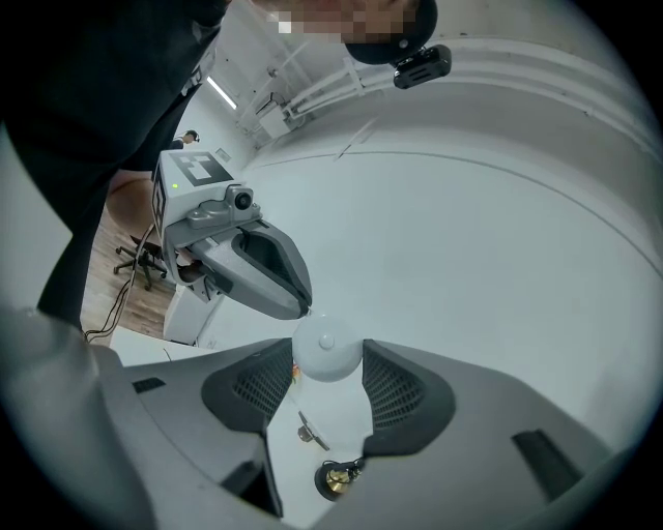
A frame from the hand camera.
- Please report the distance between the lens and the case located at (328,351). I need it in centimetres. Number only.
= 10
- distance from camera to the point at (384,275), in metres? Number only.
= 0.59
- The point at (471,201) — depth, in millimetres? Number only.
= 535
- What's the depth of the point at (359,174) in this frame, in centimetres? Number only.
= 99
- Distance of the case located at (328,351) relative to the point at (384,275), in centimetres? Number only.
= 53
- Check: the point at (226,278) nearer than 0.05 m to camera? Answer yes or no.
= No.
